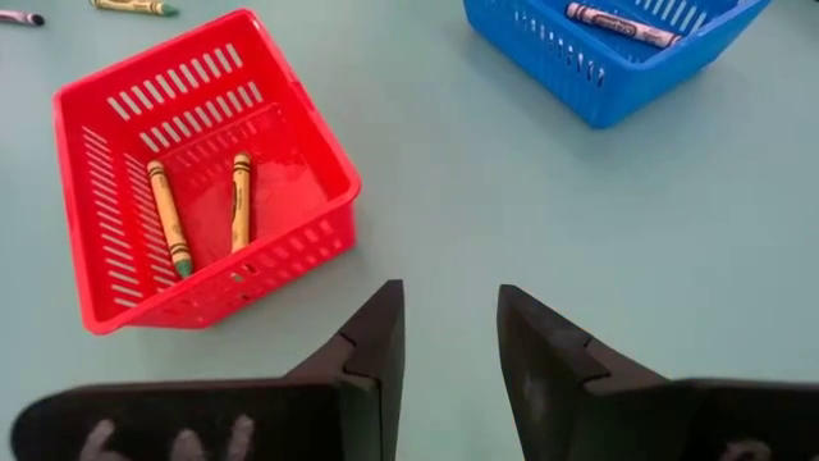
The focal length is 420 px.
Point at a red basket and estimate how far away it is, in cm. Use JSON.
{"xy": [88, 115], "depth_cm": 22.2}
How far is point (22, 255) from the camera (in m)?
0.241
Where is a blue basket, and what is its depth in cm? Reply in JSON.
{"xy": [582, 58], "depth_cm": 20.8}
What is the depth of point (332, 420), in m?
0.042
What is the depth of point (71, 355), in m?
0.207
